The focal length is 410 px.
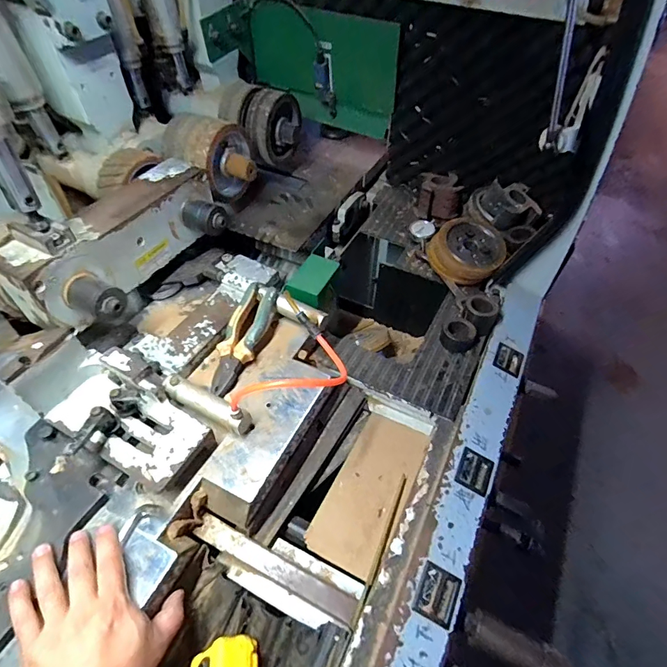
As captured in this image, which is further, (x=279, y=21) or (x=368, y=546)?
(x=279, y=21)

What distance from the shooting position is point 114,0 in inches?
26.10

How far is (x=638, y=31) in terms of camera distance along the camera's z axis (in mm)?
482

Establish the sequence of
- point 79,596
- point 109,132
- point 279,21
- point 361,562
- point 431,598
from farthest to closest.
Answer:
point 279,21 → point 109,132 → point 361,562 → point 431,598 → point 79,596

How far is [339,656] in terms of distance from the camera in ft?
1.417

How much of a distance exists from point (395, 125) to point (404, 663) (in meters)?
0.958

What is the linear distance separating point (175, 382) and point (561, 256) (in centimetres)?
68.3

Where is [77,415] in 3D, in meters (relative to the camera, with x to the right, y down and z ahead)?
(-0.320, 0.104, 0.522)

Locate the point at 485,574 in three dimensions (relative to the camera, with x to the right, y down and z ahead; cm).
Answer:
(46.7, 73.9, 120.8)

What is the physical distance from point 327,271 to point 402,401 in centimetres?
28.1

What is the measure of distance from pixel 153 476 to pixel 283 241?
0.488 meters

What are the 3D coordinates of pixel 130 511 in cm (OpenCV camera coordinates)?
(-23.6, 20.9, 48.0)

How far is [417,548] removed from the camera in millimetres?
491

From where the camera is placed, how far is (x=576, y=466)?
4.746 feet

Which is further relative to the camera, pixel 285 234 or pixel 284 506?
pixel 285 234

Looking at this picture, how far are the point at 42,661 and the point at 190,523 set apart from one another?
0.581 ft

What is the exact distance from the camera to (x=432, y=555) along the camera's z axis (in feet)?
1.590

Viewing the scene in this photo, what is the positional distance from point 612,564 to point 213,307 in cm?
134.4

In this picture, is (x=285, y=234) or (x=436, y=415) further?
(x=285, y=234)

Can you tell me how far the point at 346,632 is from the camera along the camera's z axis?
0.448 m

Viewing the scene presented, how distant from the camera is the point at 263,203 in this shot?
0.886m

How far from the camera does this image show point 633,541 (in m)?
1.558

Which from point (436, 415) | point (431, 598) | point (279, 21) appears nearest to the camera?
point (431, 598)
